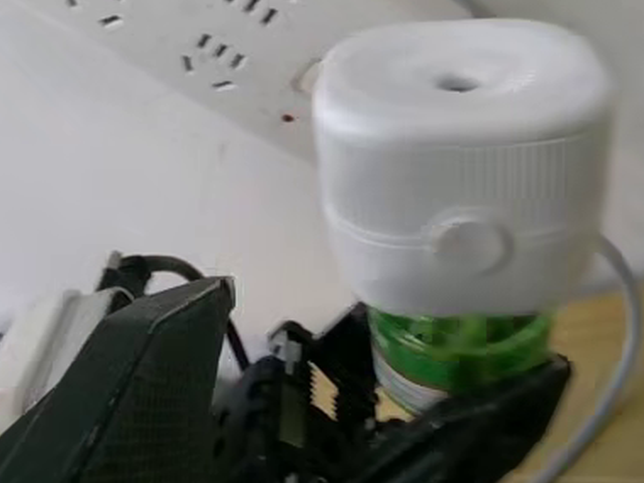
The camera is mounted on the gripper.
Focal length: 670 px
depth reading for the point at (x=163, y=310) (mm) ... 84
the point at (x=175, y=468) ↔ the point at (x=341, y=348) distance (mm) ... 135
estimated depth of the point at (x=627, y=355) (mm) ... 307
